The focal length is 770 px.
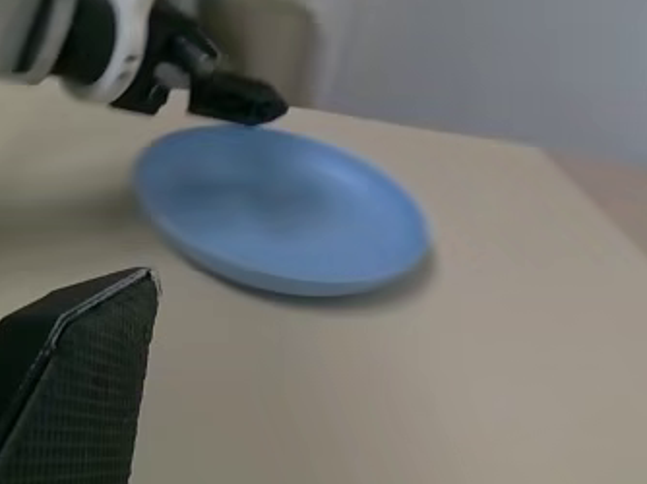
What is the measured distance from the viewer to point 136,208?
1.584 feet

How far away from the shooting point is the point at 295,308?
0.442m

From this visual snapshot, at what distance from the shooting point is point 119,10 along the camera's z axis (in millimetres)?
406

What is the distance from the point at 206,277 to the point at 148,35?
139 mm

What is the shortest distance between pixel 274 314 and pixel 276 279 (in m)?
0.020

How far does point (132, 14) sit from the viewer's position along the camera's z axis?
15.96 inches

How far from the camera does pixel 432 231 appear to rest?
57.9cm

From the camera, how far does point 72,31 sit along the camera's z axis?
1.289ft

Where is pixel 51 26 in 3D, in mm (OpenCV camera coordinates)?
(-132, -105, 377)

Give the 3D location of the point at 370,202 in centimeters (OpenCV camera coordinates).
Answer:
(3.6, -2.9, 56.7)

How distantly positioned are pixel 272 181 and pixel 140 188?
11.8 centimetres

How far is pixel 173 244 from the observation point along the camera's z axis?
45.3cm

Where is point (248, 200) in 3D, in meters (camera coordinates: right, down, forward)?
(-0.051, -0.029, 0.529)

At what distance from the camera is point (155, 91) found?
18.20 inches

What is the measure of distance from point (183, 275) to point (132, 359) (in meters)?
0.350

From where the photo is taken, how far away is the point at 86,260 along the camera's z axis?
1.392 feet
